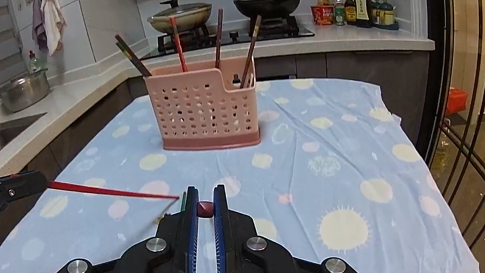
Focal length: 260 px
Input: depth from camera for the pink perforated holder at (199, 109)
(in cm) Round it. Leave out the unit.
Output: 42
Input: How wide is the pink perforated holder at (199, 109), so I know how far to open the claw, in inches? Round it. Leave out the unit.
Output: 7
